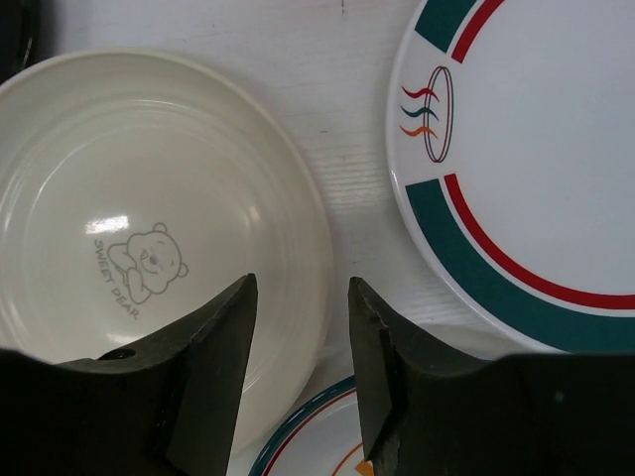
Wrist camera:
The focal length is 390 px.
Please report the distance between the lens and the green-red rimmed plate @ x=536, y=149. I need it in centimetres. 17.2cm
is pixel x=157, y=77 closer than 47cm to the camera Yep
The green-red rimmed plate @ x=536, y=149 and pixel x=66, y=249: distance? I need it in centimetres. 23.7cm
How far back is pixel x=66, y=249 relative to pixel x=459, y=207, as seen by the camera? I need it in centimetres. 3.2cm
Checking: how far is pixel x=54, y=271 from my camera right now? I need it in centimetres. 20.6cm
